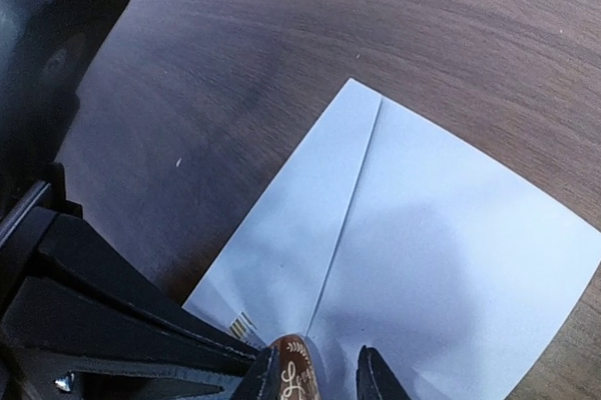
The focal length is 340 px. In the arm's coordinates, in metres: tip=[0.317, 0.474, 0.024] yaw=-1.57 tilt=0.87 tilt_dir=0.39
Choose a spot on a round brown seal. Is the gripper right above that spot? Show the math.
Round brown seal: at (294, 381)
Spot straight below the gripper: (329, 361)
Error right in the image ≈ -0.010 m
Error up in the image ≈ -0.006 m
Image right, in the arm's axes = (cos(yaw), sin(yaw)) = (cos(-1.57), sin(-1.57)) = (0.001, -1.000)
Image up, in the arm's axes = (-sin(yaw), cos(yaw)) = (1.000, 0.001)
Move = error right * image right + error up * image up = -0.010 * (0.001, -1.000) + (-0.006) * (1.000, 0.001) = (-0.006, 0.010) m
Target = tip + move = (0.317, 0.474) + (-0.006, 0.010) = (0.311, 0.484) m
Length of the move = sqrt((-0.006)^2 + 0.010^2) = 0.012 m
Lined up (within 0.02 m)? 0.012 < 0.02, so yes
